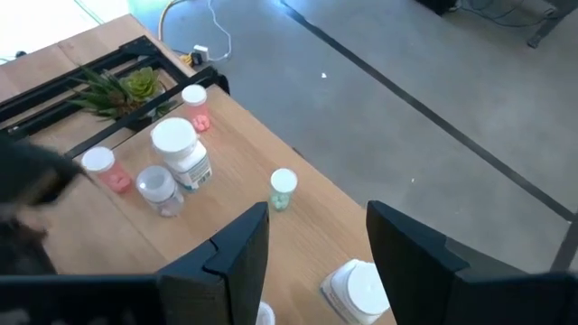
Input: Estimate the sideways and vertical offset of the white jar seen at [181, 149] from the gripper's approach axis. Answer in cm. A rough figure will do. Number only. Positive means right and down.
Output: -12, 3
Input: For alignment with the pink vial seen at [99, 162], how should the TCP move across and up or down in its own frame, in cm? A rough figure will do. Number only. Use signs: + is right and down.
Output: -20, 4
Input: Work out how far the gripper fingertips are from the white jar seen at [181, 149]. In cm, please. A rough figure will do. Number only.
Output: 20
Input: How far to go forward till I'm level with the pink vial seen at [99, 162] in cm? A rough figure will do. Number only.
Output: 16
